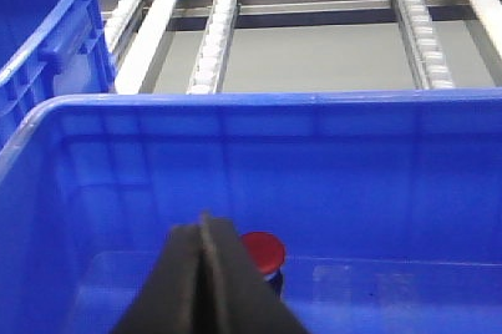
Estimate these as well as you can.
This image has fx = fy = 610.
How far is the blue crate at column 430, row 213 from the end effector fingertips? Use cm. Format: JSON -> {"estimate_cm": 39.2}
